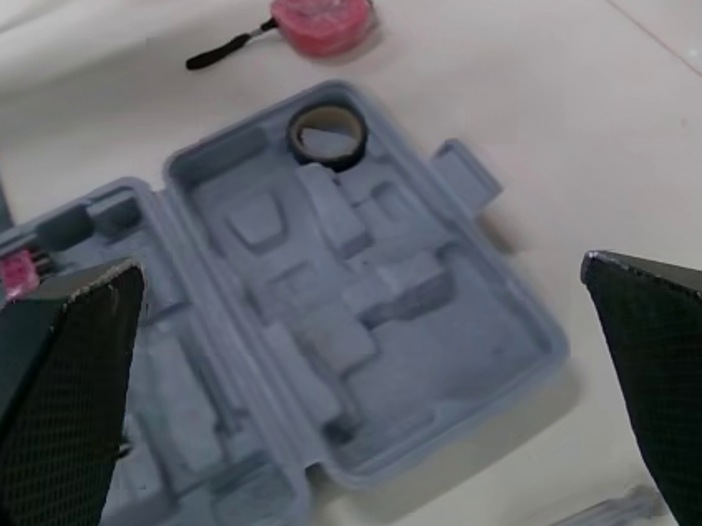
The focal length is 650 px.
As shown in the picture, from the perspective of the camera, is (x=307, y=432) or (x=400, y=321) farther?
(x=400, y=321)

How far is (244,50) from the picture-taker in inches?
16.09

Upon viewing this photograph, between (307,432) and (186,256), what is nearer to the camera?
(307,432)

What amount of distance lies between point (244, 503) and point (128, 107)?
0.245m

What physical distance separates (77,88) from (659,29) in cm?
36.9

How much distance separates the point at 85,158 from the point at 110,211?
57 millimetres

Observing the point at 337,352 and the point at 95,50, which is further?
the point at 95,50

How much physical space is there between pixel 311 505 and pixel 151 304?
124 mm

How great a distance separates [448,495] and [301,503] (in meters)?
0.062

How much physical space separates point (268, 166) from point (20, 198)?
14.1 centimetres

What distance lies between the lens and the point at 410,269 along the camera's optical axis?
1.028 feet

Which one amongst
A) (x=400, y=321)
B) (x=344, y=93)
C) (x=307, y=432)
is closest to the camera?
(x=307, y=432)

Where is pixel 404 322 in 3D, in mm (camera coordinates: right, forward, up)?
(25, 312, -28)

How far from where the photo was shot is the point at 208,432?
276 mm

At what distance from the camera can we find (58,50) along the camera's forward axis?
41.2 cm

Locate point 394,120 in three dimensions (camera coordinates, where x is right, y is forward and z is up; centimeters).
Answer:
(2.5, 37.6, 8.3)

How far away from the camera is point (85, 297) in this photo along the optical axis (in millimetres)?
78

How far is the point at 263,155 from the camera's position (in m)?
0.358

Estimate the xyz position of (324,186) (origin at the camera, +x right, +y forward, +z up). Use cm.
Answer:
(-1.4, 33.9, 4.0)

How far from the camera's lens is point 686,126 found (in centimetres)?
37.1

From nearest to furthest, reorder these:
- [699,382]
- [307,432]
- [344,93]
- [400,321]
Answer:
[699,382], [307,432], [400,321], [344,93]

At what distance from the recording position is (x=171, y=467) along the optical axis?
0.272 meters

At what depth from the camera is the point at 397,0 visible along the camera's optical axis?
1.407ft
